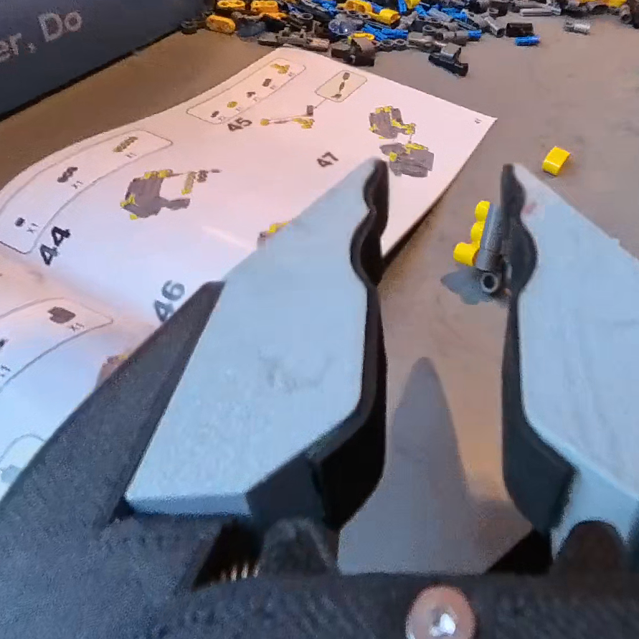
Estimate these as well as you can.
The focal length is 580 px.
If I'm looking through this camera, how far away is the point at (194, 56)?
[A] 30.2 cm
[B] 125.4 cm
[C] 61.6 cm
A
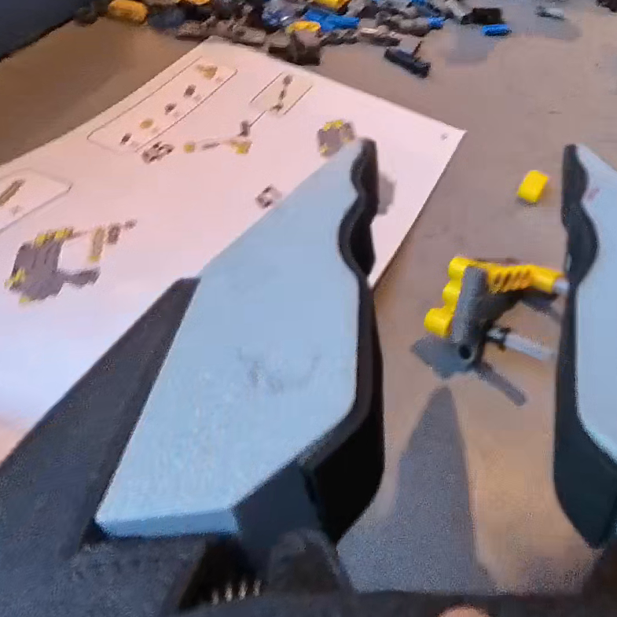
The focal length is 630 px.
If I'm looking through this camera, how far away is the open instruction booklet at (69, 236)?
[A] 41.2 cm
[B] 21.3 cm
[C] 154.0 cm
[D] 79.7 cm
B
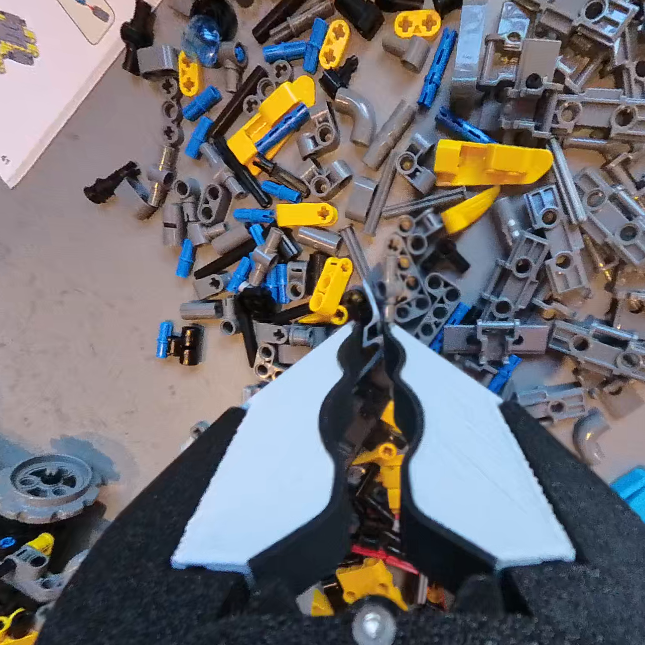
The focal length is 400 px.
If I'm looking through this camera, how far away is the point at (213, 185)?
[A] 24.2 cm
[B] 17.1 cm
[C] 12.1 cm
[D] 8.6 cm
B
